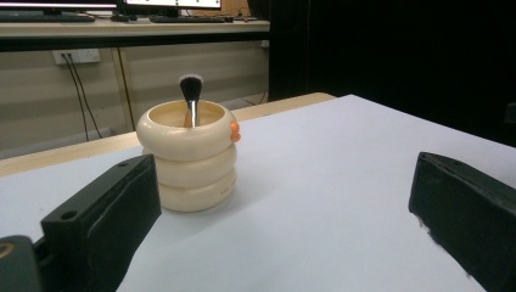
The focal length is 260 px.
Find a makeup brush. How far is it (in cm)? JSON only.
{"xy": [190, 80], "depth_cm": 29.5}
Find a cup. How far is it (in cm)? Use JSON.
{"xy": [194, 151], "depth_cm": 24.7}
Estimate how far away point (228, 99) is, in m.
1.87
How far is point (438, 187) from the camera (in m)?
0.08
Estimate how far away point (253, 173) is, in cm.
35.9
